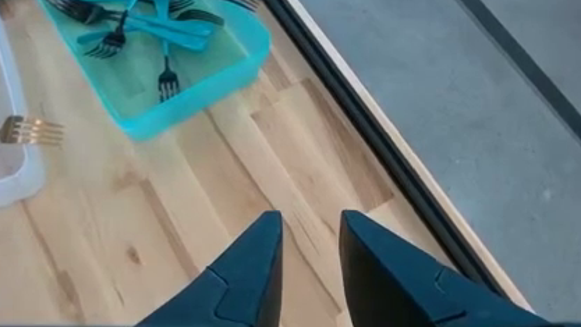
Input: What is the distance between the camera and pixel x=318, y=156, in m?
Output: I'd say 0.509 m.
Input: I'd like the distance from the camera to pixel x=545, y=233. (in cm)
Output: Roughly 143.6 cm from the viewpoint.
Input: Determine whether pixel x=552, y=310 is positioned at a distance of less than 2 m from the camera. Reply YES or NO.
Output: YES.
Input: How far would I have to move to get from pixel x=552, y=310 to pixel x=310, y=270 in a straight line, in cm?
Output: I'd say 120.1 cm.
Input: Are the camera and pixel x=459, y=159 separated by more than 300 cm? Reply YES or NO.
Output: NO.
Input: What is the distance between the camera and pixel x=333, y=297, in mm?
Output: Somewhere near 455 mm.
